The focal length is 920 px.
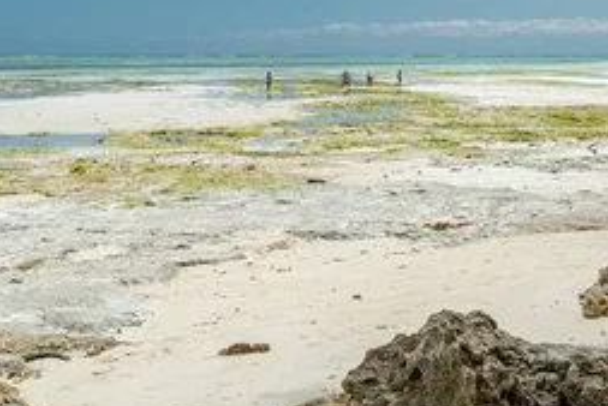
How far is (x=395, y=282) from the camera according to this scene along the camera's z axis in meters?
10.7

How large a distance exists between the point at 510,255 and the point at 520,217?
3625 mm

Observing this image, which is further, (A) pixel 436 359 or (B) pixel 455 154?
(B) pixel 455 154

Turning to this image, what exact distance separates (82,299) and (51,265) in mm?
2077

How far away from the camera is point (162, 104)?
50.7m

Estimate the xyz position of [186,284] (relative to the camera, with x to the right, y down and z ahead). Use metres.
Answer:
(-1.40, 0.96, 11.31)

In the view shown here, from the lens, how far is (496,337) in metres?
5.86

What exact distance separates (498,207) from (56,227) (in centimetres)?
754

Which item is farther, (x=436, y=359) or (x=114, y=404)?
(x=114, y=404)

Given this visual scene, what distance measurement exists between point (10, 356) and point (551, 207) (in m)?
10.5

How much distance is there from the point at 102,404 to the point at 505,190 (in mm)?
12492

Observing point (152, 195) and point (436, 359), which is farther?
point (152, 195)

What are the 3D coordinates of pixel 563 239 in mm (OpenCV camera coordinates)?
(3640, 502, 12717)

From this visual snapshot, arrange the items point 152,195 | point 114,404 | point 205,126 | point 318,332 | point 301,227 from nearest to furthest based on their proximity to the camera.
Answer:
point 114,404 < point 318,332 < point 301,227 < point 152,195 < point 205,126

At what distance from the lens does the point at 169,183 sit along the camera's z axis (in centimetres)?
2019

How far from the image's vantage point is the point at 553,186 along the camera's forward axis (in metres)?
18.8

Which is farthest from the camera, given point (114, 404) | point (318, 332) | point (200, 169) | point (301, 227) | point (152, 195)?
point (200, 169)

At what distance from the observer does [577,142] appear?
27.4m

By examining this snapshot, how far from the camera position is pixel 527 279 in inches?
407

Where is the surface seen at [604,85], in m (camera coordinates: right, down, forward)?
(25.19, -9.82, 74.70)

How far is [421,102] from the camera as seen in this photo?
4970cm

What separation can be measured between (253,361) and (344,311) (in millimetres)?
1755

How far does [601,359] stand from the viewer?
5808 millimetres
